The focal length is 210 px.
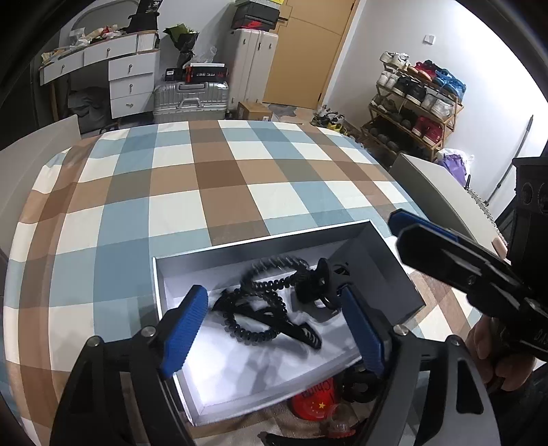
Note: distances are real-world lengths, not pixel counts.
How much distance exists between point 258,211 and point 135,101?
149.9 cm

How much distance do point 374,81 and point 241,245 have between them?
2.154 m

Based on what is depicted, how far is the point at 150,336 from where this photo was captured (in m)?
0.066

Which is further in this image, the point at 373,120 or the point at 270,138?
the point at 373,120

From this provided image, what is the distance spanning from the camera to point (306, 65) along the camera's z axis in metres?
1.627

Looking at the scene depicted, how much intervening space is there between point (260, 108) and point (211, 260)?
55.06 inches

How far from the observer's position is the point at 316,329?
16.8cm

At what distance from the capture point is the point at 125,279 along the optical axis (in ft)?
0.503

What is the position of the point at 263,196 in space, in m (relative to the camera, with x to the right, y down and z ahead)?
(-0.013, -0.048, 0.264)

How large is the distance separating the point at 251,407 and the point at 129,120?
5.692ft

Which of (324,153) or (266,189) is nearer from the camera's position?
(266,189)

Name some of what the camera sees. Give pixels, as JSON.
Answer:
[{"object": "beaded bracelet", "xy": [264, 305]}]

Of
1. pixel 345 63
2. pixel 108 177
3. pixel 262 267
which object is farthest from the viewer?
pixel 345 63

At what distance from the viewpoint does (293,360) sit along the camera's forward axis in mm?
147

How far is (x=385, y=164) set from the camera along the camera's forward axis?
4.505 ft

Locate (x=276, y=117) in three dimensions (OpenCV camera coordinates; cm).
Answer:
(2.1, -100.9, 162.5)

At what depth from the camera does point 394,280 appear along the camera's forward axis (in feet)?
0.530

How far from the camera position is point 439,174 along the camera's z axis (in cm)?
45.3
